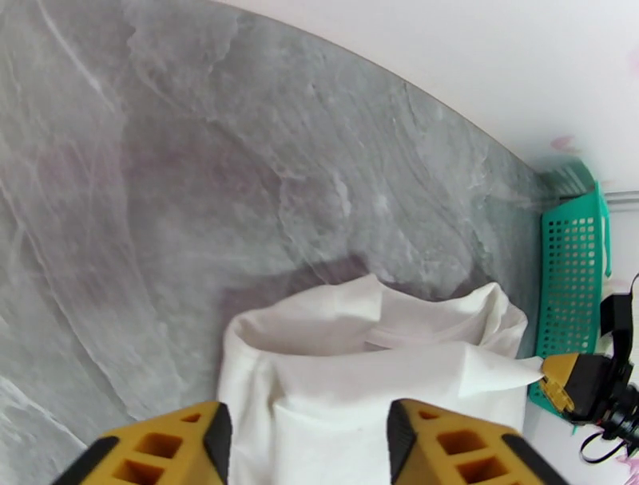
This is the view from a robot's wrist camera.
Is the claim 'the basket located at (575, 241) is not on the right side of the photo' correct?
no

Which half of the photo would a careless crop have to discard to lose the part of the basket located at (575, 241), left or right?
right

